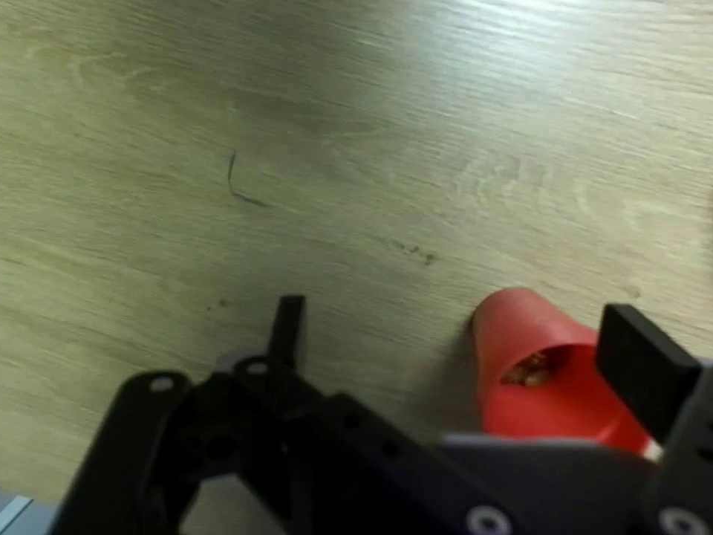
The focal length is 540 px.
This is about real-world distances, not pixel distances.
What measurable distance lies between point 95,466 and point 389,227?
260mm

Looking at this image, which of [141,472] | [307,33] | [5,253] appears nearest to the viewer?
[141,472]

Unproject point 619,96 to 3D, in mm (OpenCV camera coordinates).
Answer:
(145, -95, 308)

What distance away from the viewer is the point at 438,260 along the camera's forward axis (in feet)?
1.10

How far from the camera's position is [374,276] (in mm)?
340

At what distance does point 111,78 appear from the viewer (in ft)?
1.04

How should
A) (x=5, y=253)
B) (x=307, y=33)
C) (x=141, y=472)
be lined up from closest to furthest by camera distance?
(x=141, y=472) → (x=307, y=33) → (x=5, y=253)

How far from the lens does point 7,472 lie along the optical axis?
396 millimetres

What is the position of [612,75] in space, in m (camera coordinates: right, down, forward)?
(0.140, -0.106, 0.305)

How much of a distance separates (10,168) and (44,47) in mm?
77

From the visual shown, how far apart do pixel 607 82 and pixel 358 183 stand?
5.84 inches

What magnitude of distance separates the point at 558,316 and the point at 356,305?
0.13m

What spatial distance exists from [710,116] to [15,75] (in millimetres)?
400

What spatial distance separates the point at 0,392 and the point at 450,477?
15.97 inches

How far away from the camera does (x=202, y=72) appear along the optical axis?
1.034 ft

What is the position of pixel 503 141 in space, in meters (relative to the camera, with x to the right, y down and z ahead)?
(0.084, -0.072, 0.316)

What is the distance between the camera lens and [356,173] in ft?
1.07

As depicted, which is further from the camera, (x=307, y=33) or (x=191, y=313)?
(x=191, y=313)

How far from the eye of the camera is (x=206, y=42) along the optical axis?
31.1 centimetres

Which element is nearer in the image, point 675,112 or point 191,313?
point 675,112

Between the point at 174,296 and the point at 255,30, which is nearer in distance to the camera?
the point at 255,30

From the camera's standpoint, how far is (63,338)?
363 mm

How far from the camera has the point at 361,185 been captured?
1.073ft
